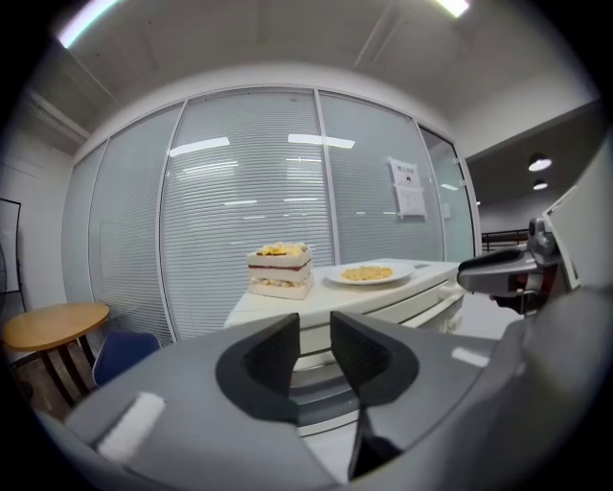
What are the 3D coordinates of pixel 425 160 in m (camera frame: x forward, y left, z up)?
(1.021, -1.112, 0.793)

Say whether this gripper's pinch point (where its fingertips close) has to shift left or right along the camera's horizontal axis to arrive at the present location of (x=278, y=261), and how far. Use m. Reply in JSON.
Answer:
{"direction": "left", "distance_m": 0.046}

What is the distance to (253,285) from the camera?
19.7cm

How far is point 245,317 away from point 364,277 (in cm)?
16.1

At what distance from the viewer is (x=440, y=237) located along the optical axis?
101.2 centimetres

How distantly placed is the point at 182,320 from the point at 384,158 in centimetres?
176.4

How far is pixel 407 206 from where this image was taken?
3.067 feet

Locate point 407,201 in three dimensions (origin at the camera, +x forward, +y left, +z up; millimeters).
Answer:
(936, -748, 320)

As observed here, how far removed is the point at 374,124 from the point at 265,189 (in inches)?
41.89

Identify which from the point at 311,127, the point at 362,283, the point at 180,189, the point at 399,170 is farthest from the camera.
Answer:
the point at 399,170

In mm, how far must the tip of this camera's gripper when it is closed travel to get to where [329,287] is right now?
96

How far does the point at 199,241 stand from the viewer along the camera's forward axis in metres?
0.688

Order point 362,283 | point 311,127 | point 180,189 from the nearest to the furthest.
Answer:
1. point 362,283
2. point 180,189
3. point 311,127

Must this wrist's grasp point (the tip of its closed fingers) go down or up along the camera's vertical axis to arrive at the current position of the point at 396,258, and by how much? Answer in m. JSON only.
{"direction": "down", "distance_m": 0.045}

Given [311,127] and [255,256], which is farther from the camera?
[311,127]

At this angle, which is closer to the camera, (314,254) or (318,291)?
(318,291)

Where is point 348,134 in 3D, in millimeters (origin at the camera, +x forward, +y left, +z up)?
(871, -287, 792)

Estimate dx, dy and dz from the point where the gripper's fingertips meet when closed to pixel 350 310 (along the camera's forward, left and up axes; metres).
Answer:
(0.035, -0.037, -0.018)

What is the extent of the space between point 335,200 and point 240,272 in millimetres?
681

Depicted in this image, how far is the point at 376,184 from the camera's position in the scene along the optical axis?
0.895 m

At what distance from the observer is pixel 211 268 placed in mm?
696

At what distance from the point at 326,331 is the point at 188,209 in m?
0.940

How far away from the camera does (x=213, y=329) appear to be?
68.2 cm

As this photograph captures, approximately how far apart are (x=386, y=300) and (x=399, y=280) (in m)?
0.054

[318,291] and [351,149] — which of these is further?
[351,149]

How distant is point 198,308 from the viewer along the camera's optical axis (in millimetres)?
672

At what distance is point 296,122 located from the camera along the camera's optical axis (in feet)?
2.646
